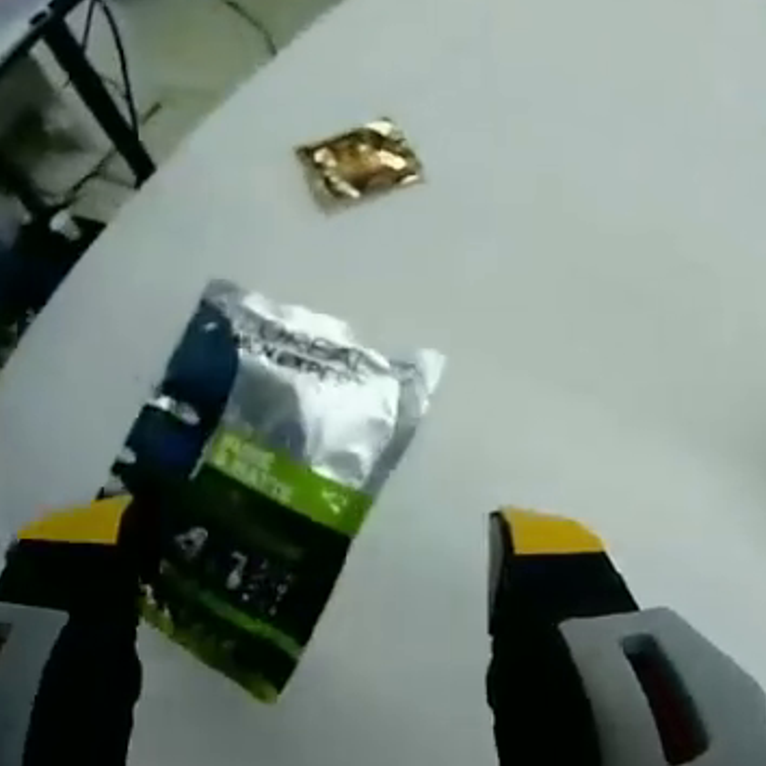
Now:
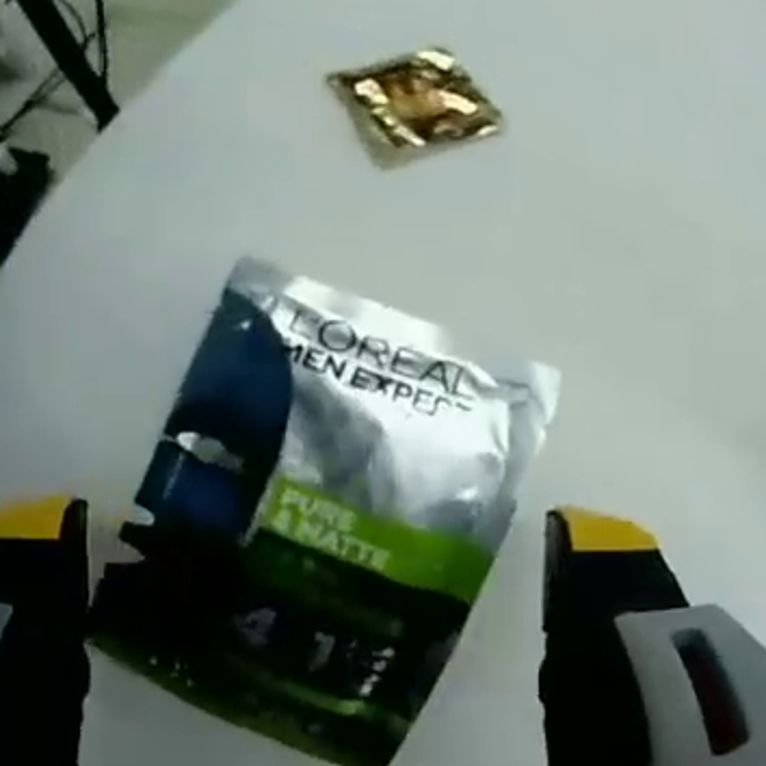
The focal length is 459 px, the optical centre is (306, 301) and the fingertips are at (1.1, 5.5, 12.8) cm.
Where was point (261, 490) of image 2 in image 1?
[208, 437]
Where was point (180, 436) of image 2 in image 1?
[160, 399]
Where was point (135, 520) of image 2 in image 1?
[123, 458]
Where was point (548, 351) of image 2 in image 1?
[454, 348]
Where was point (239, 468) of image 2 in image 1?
[195, 422]
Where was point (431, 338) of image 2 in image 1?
[340, 331]
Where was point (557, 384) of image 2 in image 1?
[441, 365]
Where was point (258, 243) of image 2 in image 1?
[228, 271]
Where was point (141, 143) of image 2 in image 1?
[155, 205]
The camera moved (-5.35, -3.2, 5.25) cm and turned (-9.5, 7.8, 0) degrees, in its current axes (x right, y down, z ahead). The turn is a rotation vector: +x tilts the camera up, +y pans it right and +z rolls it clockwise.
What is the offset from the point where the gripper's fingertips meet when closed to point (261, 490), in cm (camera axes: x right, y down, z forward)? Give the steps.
Match in image 1: (208, 437)
Lens distortion: small
With the camera's turn undone = (208, 437) rotated by (9.5, -7.8, 0) degrees = (145, 361)
Parallax in y = 361 - 490 = -129 px
Pixels from centre = 361 - 301 = 60 px
Depth = (focal length * move down - pixels from centre * move ahead) / parallax = (459 * (-3.2) - 60 * 5.25) / (-129) = (-1468.8 - 315) / (-129) = -1783.8 / (-129) = 13.8 cm
Right of the camera: about -1.4 cm
Down from the camera: about 6.1 cm
Offset = (right, down, depth) - fingertips = (-1.4, 6.1, 13.8) - (1.1, 5.5, 12.8) = (-2.5, 0.6, 1.0) cm
Would closing now pinch that exact spot? maybe
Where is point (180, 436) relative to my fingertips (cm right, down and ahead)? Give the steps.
Match in image 1: (160, 399)
Lens distortion: small
With the camera's turn undone = (160, 399) rotated by (9.5, -7.8, 0) degrees = (92, 324)
Parallax in y = 324 - 436 = -112 px
Pixels from centre = 324 - 301 = 23 px
Depth = (focal length * move down - pixels from centre * move ahead) / parallax = (459 * (-3.2) - 23 * 5.25) / (-112) = (-1468.8 - 120.75) / (-112) = -1589.55 / (-112) = 14.2 cm
Right of the camera: about -4.1 cm
Down from the camera: about 4.4 cm
Offset = (right, down, depth) - fingertips = (-4.1, 4.4, 14.2) - (1.1, 5.5, 12.8) = (-5.2, -1.1, 1.4) cm
Would closing now pinch that exact spot? no
